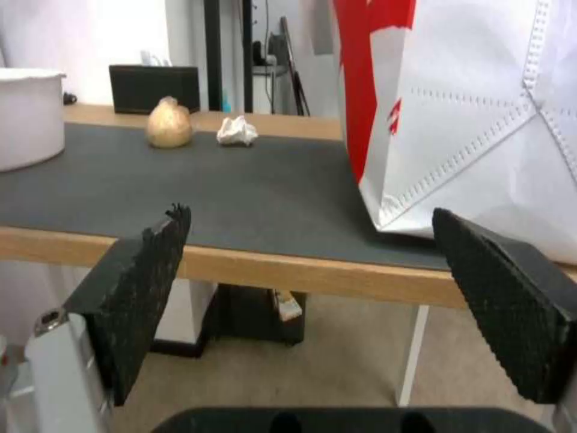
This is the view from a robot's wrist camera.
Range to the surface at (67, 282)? 113.4 centimetres.
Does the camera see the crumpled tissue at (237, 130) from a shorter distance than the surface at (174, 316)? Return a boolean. True
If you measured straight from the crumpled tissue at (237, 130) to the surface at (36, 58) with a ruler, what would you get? 83.3 centimetres.
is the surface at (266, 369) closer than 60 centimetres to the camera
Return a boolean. False
